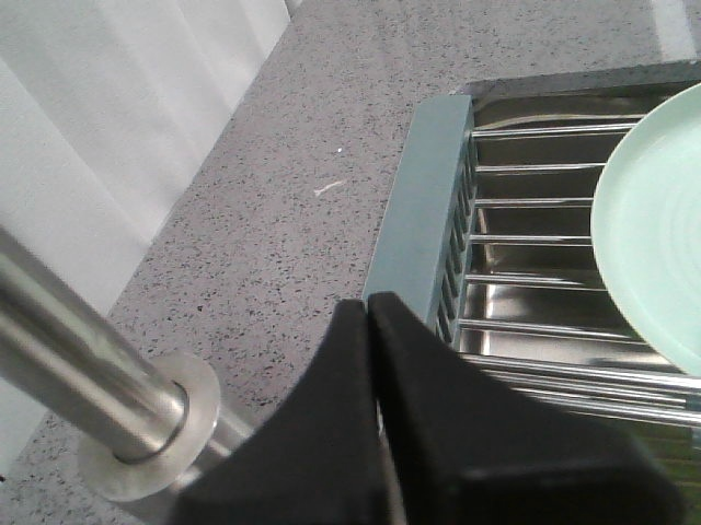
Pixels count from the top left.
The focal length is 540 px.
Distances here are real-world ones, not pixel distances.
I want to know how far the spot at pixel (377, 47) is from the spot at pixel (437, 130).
Roughly 142 millimeters.
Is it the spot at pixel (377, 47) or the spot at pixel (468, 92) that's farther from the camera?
The spot at pixel (377, 47).
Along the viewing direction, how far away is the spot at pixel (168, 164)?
Roughly 355 millimeters.
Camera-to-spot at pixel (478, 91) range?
Roughly 379 millimeters.
